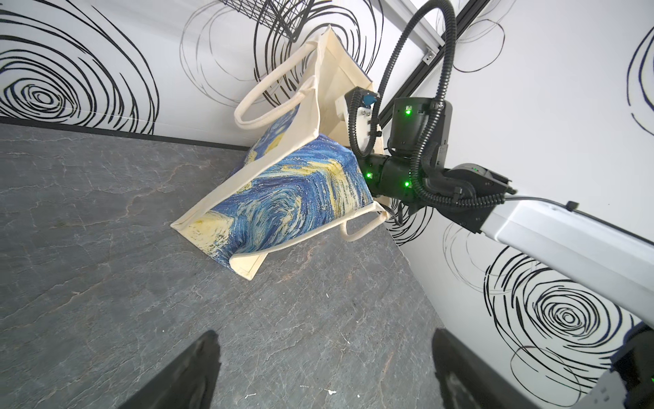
The camera is separated from the spot at (424, 73) by 0.673 meters.
The distance separating the spot at (213, 15) and the spot at (576, 138) is roughly 0.744 meters.
In terms of distance to the camera, between the spot at (169, 346) and the spot at (331, 267) the larger belongs to the spot at (331, 267).
